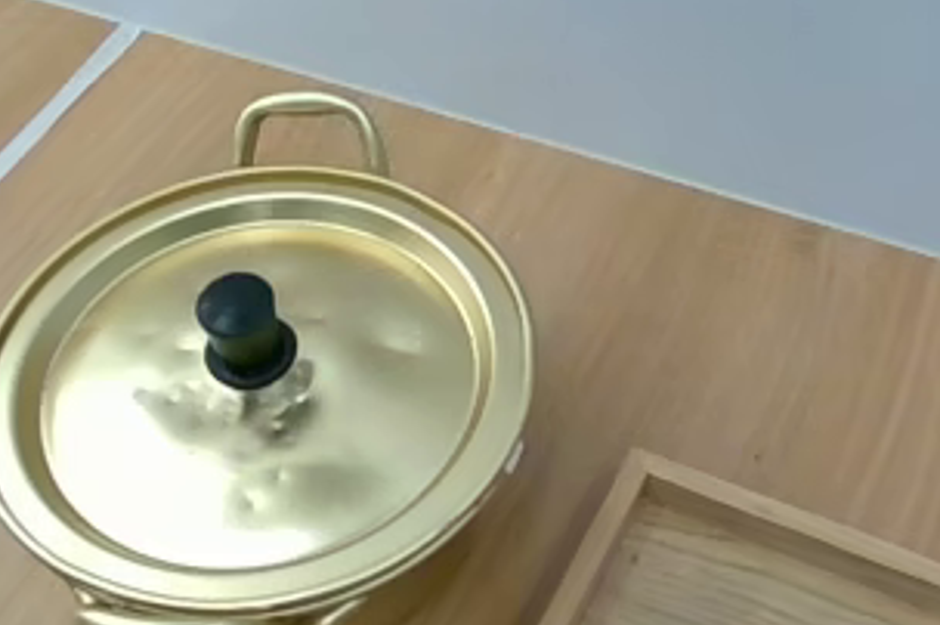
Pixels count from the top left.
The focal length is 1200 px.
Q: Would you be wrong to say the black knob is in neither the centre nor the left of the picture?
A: yes
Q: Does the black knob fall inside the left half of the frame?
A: yes
